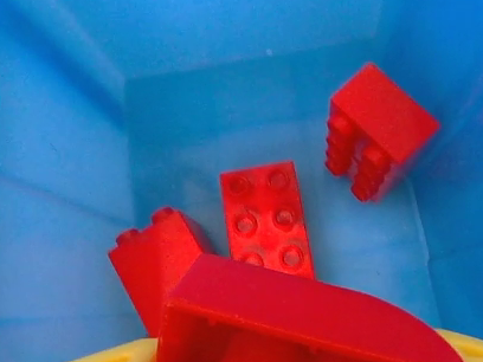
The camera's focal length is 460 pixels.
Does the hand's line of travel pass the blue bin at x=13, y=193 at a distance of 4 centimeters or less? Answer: no
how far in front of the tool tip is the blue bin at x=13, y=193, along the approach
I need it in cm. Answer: About 4.4 centimeters, forward only.
